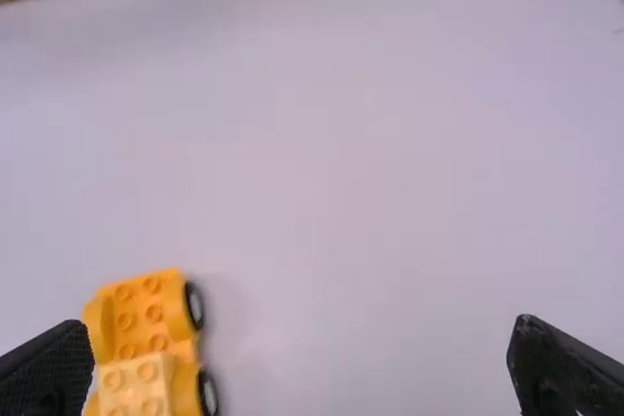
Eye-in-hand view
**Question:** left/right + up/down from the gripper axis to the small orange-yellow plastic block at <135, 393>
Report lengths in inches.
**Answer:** left 2.9 and down 3.9

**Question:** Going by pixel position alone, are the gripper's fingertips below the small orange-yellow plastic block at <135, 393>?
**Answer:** no

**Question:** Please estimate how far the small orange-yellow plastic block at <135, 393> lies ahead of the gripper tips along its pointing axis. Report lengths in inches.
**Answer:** 2.5

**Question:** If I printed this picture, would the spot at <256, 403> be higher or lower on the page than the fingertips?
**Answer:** lower

